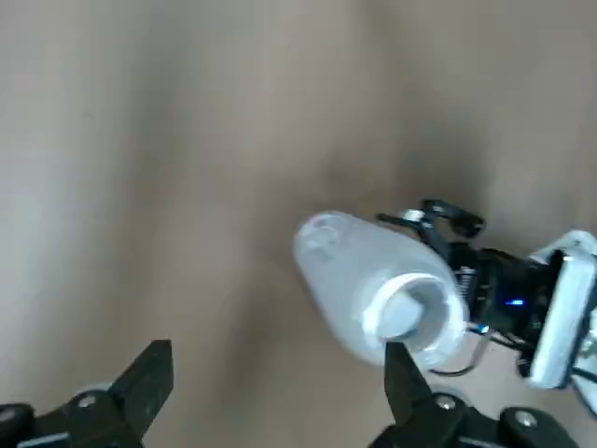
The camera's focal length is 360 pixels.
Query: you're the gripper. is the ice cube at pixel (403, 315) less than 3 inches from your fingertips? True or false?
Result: false
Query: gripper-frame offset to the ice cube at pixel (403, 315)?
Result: right: 3.5 inches; down: 1.3 inches; forward: 5.0 inches
